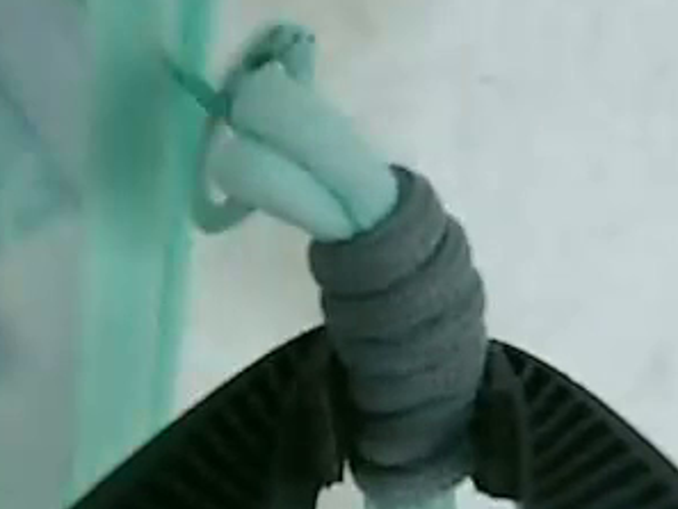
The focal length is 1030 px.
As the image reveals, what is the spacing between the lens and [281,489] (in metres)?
0.107

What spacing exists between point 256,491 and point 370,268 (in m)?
0.027

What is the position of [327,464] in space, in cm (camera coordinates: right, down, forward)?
(-0.1, 2.3, 11.8)

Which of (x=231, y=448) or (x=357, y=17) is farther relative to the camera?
(x=357, y=17)

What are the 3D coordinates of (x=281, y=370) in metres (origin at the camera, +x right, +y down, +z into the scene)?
(-0.007, 0.014, 0.124)

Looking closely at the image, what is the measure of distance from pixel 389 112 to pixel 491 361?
71 millimetres

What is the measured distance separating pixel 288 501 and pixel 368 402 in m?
0.018

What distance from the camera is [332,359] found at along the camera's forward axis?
0.126m

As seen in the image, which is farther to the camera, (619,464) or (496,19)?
(496,19)

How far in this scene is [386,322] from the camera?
117mm

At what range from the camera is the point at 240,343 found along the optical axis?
0.200m

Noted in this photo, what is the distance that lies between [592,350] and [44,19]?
11.8 centimetres

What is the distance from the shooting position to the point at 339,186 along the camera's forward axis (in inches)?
4.52

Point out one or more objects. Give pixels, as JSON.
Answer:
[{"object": "teal zip cord", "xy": [307, 138]}]

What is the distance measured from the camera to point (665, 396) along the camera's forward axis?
205 mm

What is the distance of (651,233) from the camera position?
0.636ft

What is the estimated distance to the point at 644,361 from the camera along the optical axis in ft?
0.664
